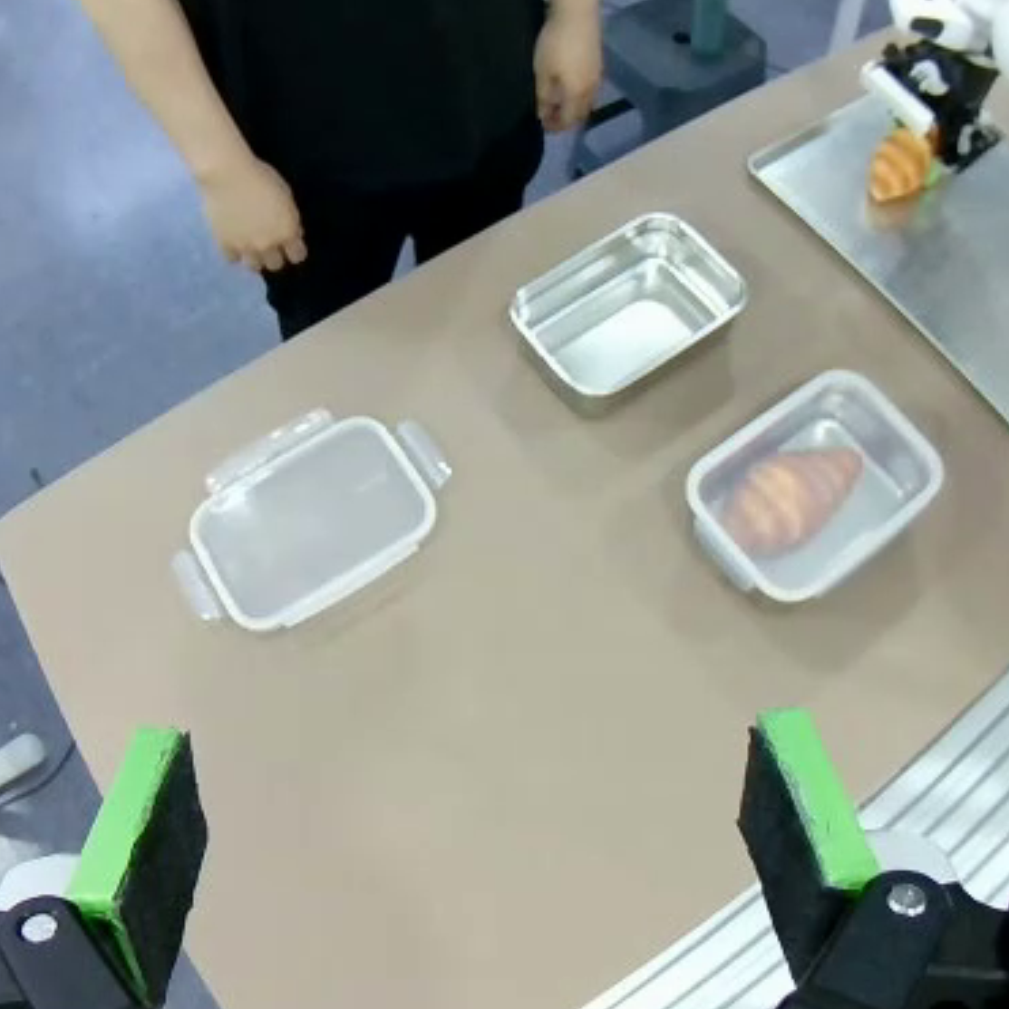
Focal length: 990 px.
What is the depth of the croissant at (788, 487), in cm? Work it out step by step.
Real size ≈ 7.2 cm
Endpoints: (764, 464), (826, 525)
Apparent size = √((826 - 764)² + (525 - 464)²) = 87 px
Distance from the camera = focal length × real size / apparent size = 990 × 7.2 / 87 = 81.9 cm
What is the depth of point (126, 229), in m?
2.142
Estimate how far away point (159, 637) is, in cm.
75.7
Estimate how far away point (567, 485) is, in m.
0.796
